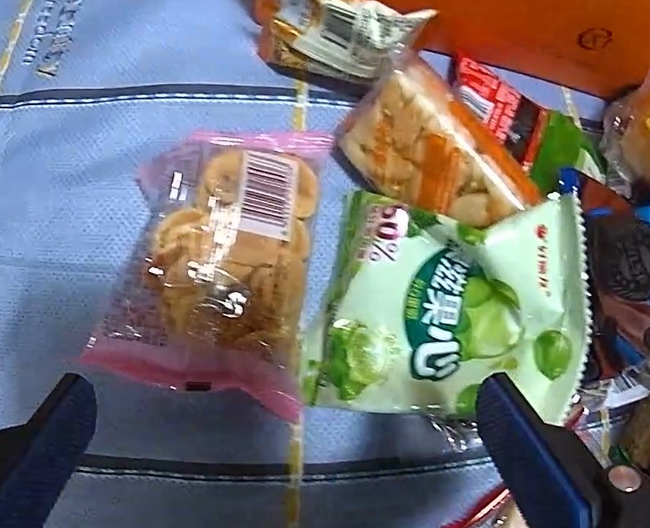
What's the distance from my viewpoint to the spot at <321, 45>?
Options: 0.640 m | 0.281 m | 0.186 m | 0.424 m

0.186 m

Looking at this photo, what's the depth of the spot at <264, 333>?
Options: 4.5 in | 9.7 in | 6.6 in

6.6 in

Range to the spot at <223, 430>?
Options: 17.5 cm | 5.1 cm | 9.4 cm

17.5 cm

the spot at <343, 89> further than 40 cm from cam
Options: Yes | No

No

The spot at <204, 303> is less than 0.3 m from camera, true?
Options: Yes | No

Yes

